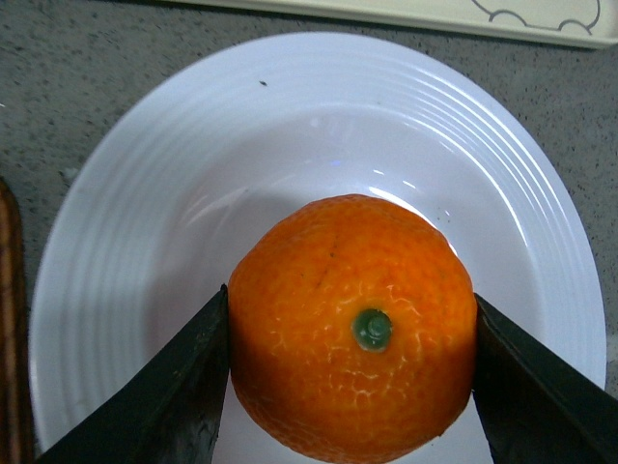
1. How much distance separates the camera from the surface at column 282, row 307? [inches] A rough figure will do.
3 in.
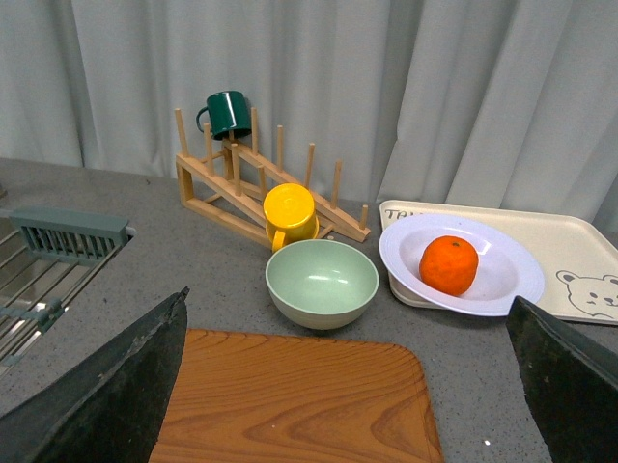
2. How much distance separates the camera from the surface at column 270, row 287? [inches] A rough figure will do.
17 in.
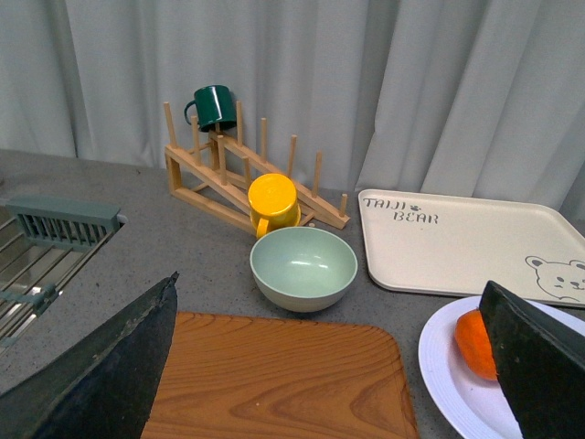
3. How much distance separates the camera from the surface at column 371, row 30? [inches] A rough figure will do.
23 in.
